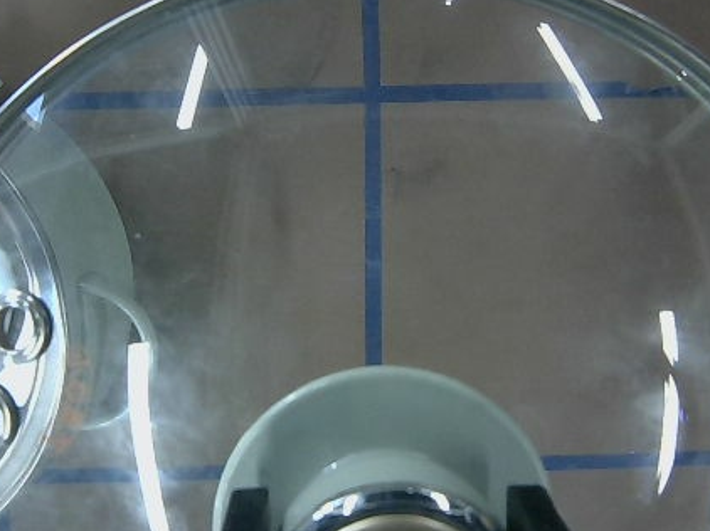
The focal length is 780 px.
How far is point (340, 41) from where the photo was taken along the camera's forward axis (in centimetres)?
42.8

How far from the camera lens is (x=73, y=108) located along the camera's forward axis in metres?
0.183

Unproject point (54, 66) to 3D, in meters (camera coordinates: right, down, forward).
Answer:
(-0.066, -0.044, 0.167)

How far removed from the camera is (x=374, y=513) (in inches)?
5.17

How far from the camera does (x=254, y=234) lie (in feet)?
1.229

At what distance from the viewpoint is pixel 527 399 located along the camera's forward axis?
494mm

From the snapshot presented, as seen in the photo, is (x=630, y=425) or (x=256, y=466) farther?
(x=630, y=425)

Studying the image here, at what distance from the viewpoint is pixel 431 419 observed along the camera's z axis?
153 millimetres

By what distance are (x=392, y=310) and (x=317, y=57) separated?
0.160 meters

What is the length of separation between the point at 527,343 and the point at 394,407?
1.132ft

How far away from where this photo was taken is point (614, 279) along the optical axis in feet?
1.502

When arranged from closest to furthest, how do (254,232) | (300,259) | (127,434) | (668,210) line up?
(127,434) → (254,232) → (668,210) → (300,259)

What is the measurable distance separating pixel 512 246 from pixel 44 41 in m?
0.303

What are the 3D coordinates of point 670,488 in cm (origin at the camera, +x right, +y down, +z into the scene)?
(19.4, 13.7, 48.8)

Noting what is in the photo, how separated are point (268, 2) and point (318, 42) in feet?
0.744

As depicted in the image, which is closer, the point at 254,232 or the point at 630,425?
the point at 254,232

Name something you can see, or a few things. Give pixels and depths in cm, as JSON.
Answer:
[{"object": "pot", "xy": [460, 210], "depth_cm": 46.7}]

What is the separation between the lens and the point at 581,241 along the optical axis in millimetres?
455
